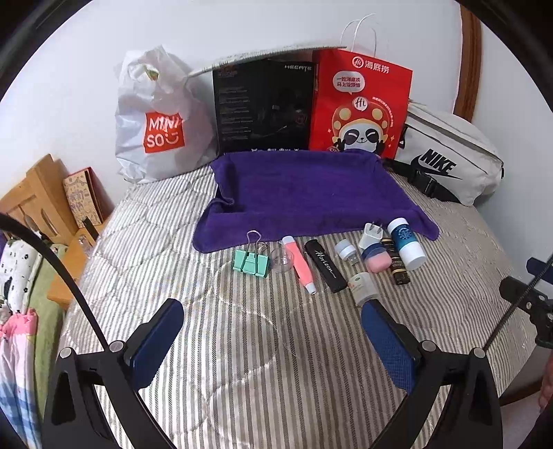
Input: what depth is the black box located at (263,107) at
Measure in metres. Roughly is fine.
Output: 0.39 m.
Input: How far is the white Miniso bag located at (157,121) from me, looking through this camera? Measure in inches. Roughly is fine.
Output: 12 in.
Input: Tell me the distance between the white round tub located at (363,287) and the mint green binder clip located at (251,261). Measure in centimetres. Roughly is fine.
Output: 13 cm.
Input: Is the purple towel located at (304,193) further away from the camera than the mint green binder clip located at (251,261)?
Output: Yes.
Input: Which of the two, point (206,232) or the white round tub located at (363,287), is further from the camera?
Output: Point (206,232).
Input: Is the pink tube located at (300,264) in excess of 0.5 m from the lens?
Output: No.
